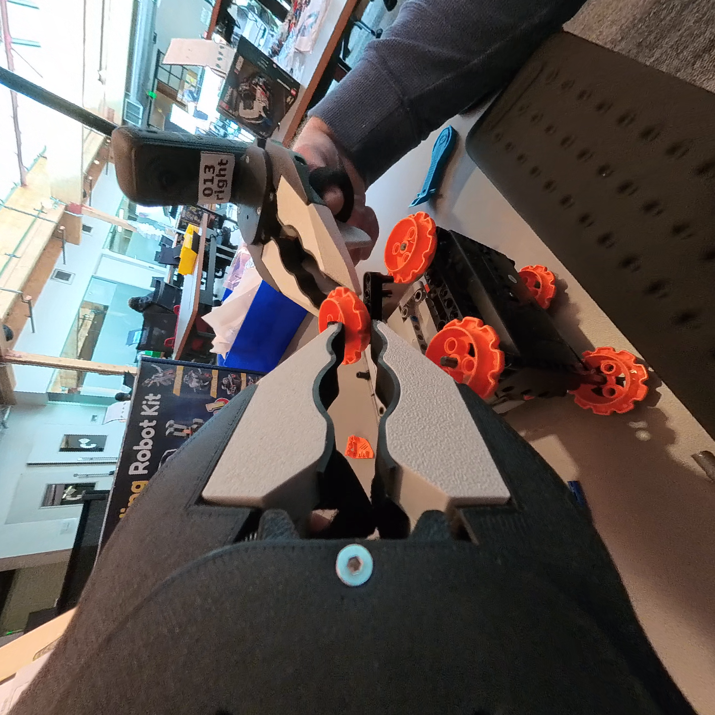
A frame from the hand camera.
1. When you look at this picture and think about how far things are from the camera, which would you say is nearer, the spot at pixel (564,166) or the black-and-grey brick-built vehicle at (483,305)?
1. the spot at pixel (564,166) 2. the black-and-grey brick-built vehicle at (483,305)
2.
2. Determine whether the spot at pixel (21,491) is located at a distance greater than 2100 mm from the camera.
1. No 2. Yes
2.
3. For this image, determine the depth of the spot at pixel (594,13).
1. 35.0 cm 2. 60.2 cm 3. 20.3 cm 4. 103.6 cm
4.
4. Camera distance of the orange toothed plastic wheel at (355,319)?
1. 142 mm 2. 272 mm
1.
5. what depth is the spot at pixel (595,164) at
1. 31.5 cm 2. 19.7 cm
2.
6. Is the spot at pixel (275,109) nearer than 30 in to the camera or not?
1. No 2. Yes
1.
